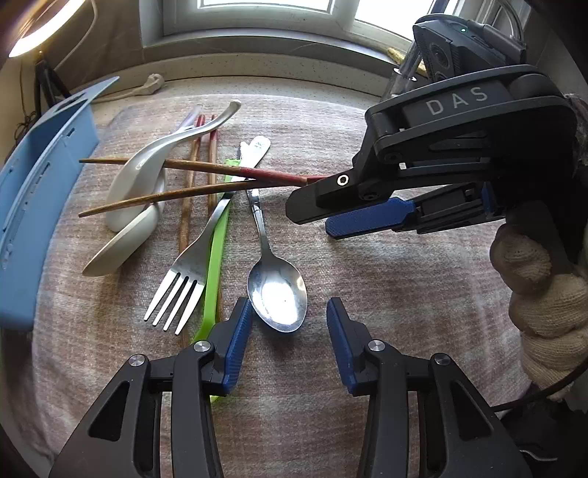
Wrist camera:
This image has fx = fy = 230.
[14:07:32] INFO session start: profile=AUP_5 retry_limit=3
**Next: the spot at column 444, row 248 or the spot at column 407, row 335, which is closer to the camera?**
the spot at column 407, row 335

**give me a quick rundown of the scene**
A loose pile of cutlery, including spoons, a fork and chopsticks, lies on a woven cloth near a window. A blue bin sits at the left edge and a bright lamp is at the top left. Black robot hardware marked DAS reaches in from the right, and dark gripper fingers with blue tips are at the bottom.

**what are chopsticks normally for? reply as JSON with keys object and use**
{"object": "chopsticks", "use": "picking up and eating food"}

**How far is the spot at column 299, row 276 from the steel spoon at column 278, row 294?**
1.8cm

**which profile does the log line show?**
The profile in the log line is AUP_5.

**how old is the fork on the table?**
Can't tell the fork's age from a photo.

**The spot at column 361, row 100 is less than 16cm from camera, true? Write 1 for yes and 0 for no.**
0

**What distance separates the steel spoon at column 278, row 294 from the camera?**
12.9cm

